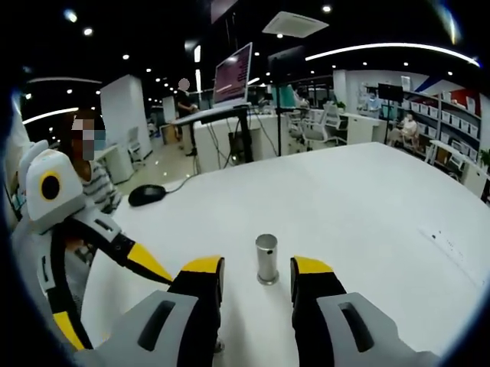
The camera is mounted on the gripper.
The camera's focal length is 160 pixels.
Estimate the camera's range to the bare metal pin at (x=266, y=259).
5.3 in
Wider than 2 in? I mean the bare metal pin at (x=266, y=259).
no
